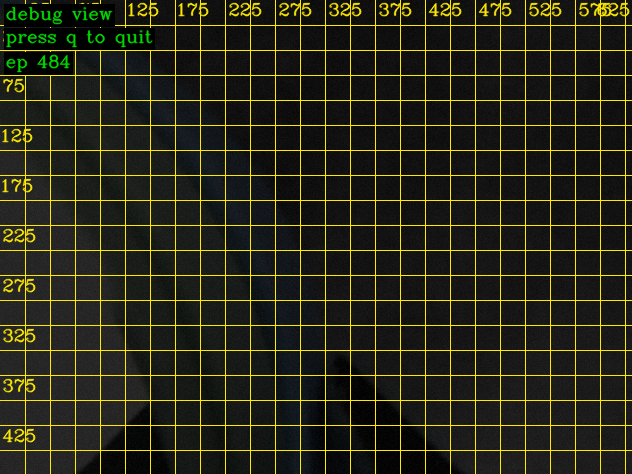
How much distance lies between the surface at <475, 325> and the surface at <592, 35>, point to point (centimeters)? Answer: 5 centimetres
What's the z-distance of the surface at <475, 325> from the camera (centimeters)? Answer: 16 centimetres
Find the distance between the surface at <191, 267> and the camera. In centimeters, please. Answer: 10 centimetres
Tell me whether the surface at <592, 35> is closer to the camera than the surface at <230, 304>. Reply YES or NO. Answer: NO
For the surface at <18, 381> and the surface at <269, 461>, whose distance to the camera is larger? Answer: the surface at <18, 381>
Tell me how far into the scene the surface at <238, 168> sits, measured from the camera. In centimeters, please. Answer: 13 centimetres
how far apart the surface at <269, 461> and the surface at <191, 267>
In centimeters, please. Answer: 3 centimetres
